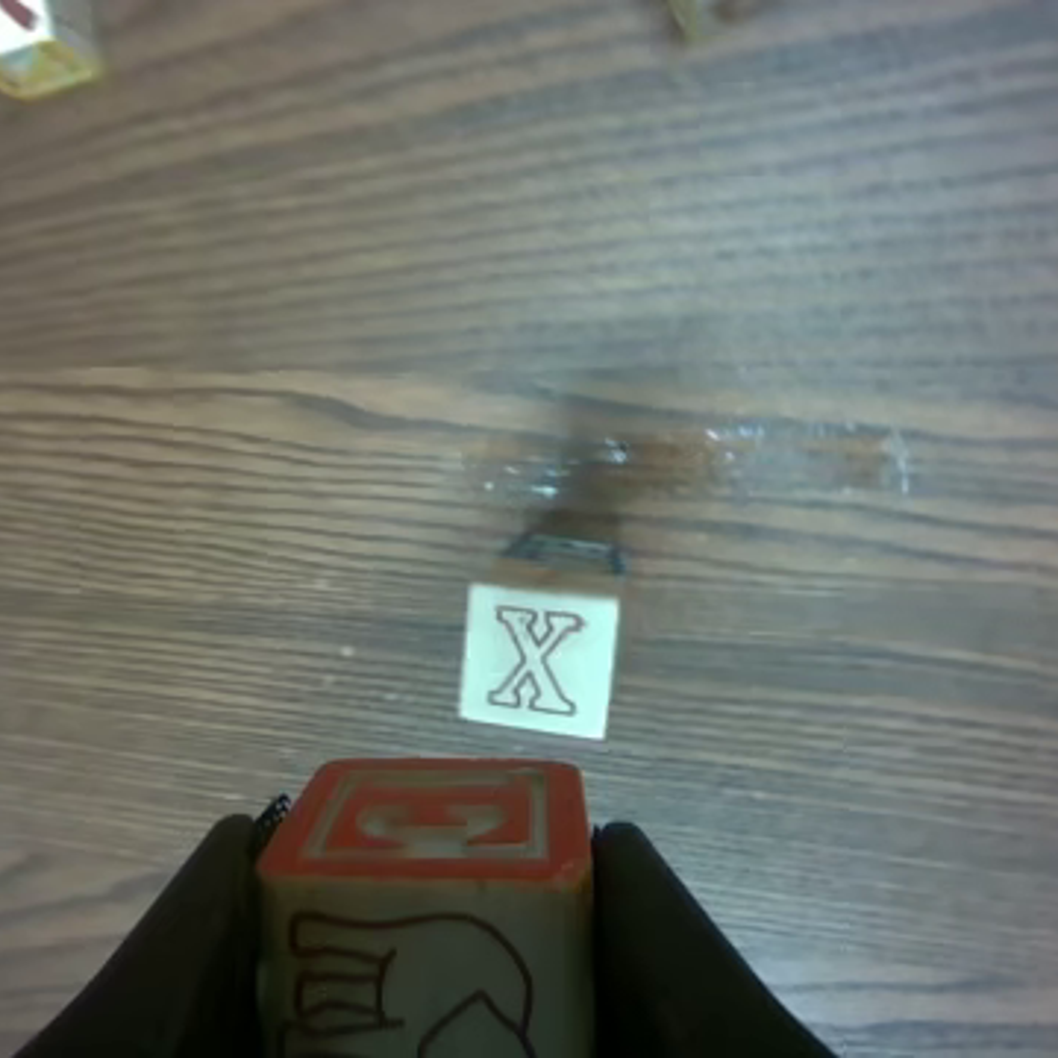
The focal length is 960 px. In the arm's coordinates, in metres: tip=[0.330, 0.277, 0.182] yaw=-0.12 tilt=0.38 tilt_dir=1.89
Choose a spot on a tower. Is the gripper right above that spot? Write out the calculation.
Tower: at (539, 659)
Spot straight below the gripper: (456, 875)
Offset right in the picture ≈ -0.001 m
Offset up in the picture ≈ 0.000 m
Picture right, in the arm's axes = (cos(yaw), sin(yaw)) = (cos(-0.12), sin(-0.12)) = (0.993, -0.120)
Picture up, in the arm's axes = (-sin(yaw), cos(yaw)) = (0.120, 0.993)
Move = offset right × picture right + offset up × picture up = -0.001 × (0.993, -0.120) + 0.000 × (0.120, 0.993) = (-0.001, 0.000) m
New position = tip + move = (0.330, 0.277) + (-0.001, 0.000) = (0.329, 0.277) m
Distance to move = √((-0.001)² + 0.000²) = 0.001 m
Lined up (within 0.02 m)? 0.001 < 0.02, so yes
